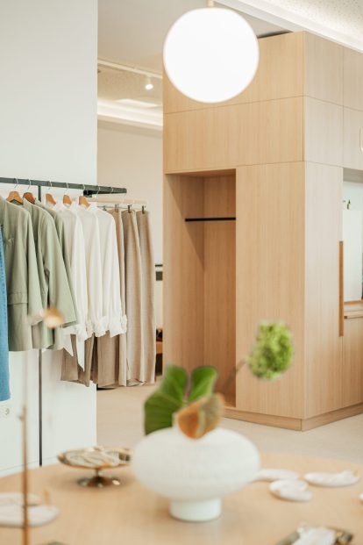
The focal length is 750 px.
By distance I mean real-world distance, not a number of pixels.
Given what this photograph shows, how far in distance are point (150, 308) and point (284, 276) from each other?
1.54 m

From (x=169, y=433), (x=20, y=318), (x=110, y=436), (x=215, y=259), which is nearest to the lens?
(x=169, y=433)

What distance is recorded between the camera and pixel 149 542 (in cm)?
168

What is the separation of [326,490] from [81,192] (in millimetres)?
3123

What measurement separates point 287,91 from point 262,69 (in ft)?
1.00

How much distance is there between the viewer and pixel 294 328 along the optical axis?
588 centimetres

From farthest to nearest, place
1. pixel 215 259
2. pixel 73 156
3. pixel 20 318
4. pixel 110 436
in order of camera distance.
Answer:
pixel 215 259
pixel 110 436
pixel 73 156
pixel 20 318

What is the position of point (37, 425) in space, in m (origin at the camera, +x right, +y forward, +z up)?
(-0.87, 4.55, -0.92)

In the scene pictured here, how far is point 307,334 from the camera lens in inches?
230

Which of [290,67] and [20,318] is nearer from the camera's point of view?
[20,318]

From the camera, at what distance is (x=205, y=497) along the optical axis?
5.67ft

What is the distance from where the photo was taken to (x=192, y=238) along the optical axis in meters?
6.73

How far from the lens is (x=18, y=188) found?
4.40m

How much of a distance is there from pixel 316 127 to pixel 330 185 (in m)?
0.48

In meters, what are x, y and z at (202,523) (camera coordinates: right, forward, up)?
(0.05, 1.79, -0.59)

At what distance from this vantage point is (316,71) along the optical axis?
5.87 m

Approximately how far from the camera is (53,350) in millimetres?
4637

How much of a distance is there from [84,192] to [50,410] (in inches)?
53.7

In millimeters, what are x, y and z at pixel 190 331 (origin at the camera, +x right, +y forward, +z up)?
(82, 6754, -526)

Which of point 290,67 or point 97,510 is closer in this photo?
point 97,510

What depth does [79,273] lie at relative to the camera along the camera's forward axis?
4.28 metres

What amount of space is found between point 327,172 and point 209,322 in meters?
1.77

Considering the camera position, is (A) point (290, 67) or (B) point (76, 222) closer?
(B) point (76, 222)
